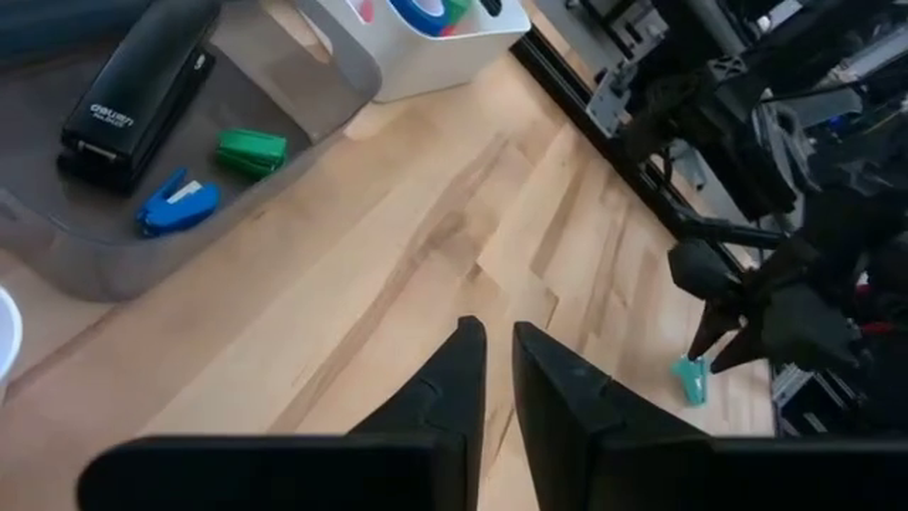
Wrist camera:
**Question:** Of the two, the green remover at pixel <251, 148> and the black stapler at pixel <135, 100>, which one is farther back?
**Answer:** the green remover

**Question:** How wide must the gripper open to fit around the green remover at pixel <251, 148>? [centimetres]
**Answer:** roughly 4.2 centimetres

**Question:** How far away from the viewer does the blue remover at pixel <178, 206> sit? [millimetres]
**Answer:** roughly 252 millimetres

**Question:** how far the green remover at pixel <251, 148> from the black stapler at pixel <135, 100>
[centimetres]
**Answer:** roughly 6.5 centimetres

